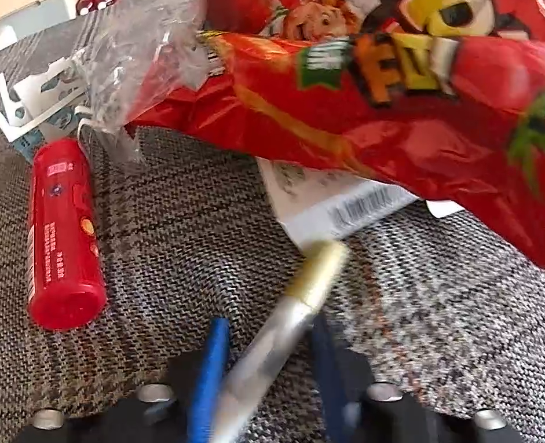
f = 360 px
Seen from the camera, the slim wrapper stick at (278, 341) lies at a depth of 4.4 inches.
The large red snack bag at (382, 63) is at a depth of 2.9 inches.
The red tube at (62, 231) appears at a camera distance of 4.8 inches.
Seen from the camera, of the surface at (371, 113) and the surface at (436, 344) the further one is the surface at (436, 344).
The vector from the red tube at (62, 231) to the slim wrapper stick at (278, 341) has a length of 3.7 inches.
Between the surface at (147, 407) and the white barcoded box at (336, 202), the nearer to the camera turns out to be the surface at (147, 407).
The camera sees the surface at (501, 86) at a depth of 2.1 inches.
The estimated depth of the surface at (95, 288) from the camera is 4.7 inches.
